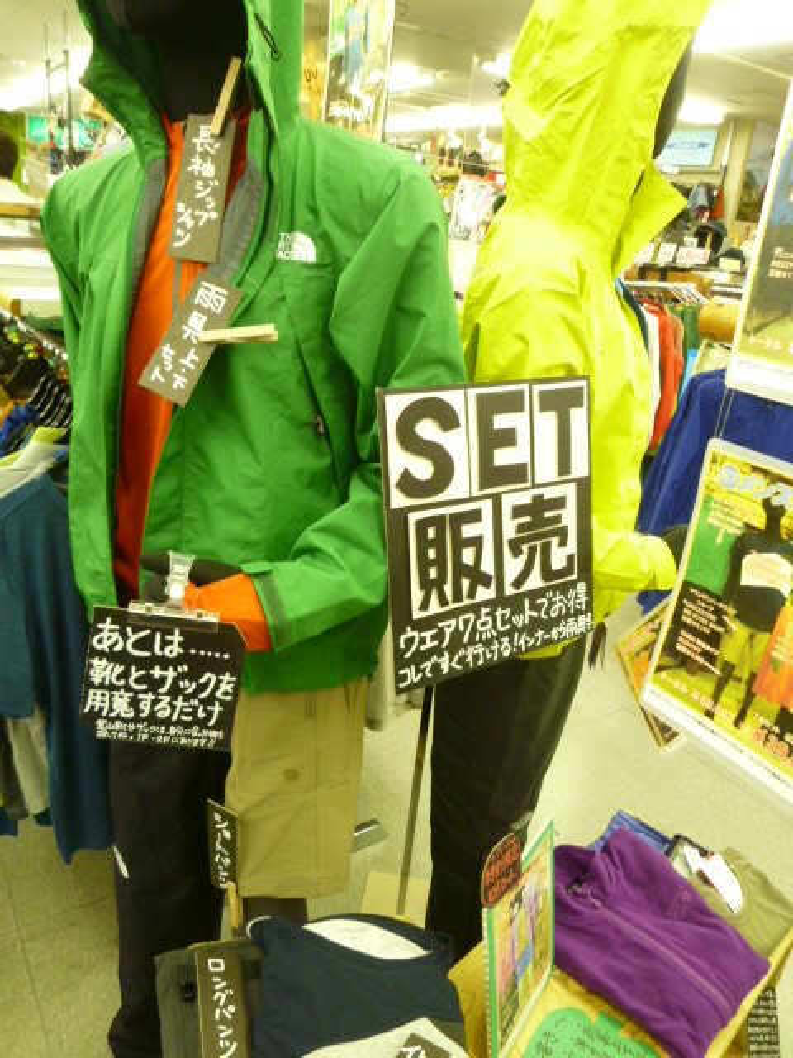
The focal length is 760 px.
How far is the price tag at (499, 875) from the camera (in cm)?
105.0
